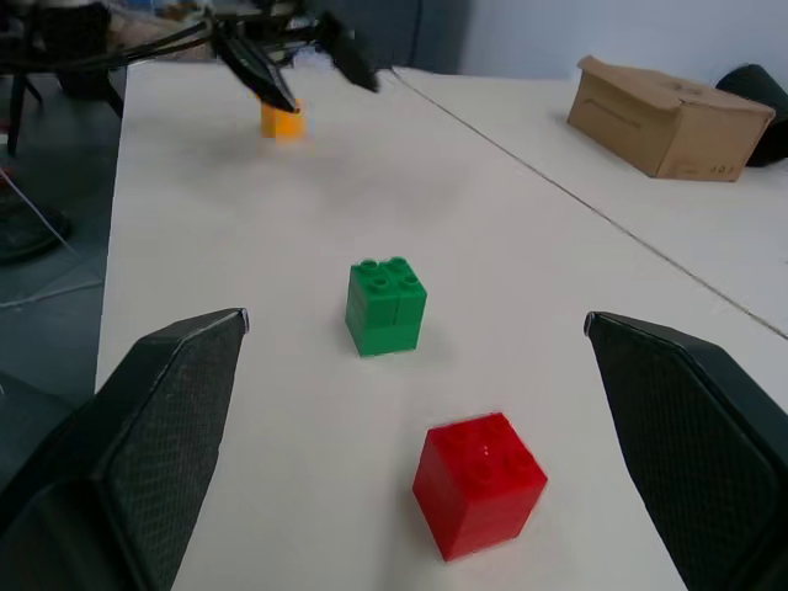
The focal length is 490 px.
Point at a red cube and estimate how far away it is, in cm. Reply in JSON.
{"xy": [480, 483], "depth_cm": 15.1}
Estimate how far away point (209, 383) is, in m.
0.08
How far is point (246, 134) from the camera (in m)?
0.47
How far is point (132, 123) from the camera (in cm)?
46.1
